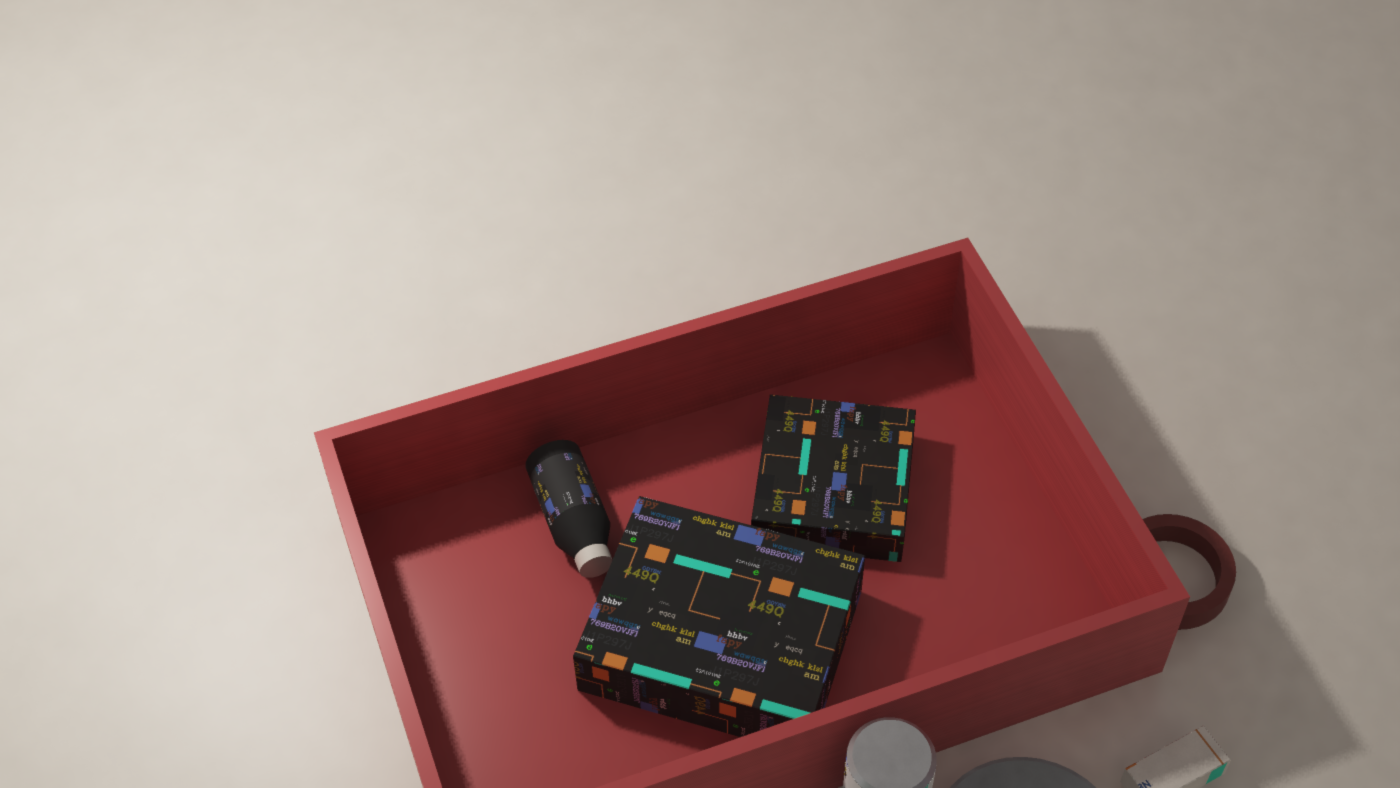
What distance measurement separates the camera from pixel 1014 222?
6.144 ft

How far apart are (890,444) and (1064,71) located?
0.558 m

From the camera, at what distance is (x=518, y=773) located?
59.80 inches

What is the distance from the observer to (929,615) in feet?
5.255

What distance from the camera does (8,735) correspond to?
1.548 meters

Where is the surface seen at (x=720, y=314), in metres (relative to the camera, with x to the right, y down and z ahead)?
(0.018, -0.069, 1.651)

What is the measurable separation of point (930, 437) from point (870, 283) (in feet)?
0.498

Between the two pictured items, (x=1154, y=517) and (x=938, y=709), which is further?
(x=1154, y=517)

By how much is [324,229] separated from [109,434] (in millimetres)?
299

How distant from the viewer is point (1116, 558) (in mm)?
1560

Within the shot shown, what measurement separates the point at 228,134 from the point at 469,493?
0.532 metres

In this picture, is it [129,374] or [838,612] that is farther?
[129,374]

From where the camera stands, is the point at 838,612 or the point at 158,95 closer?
the point at 838,612

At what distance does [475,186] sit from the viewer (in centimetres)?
191.1

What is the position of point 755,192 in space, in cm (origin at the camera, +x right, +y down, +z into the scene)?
(5.6, -20.2, 190.1)

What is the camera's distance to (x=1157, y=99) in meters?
1.973

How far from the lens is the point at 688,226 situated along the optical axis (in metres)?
1.875
